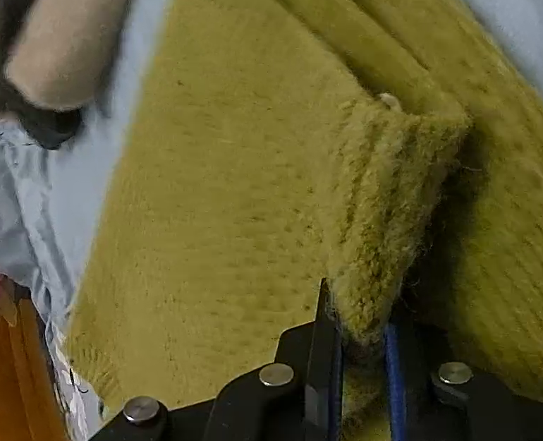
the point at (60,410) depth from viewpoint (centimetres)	121.5
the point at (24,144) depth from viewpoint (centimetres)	69.9
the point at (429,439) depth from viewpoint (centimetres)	6.8
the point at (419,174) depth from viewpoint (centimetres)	11.5
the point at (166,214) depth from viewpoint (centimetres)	24.3
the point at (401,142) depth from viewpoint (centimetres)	11.2
